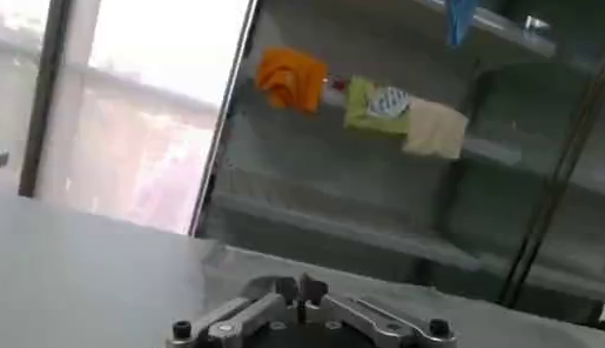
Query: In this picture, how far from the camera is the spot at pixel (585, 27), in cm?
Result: 123.4
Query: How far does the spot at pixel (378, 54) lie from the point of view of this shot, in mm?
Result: 1512
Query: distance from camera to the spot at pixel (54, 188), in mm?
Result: 1541
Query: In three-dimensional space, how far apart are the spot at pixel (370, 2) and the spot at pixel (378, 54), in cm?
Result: 26.6
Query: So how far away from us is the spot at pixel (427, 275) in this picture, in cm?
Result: 159.0
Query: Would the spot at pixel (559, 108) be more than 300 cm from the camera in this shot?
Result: no
